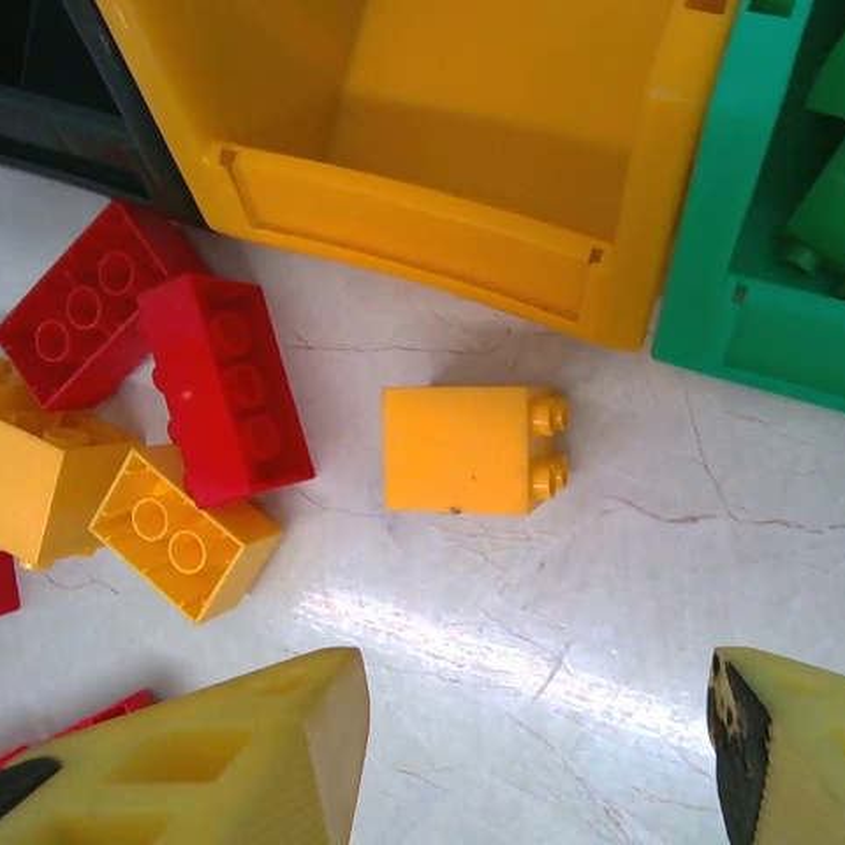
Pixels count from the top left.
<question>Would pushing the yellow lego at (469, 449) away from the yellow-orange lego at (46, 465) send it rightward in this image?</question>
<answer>yes</answer>
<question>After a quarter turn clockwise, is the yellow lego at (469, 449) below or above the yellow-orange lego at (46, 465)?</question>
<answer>below</answer>
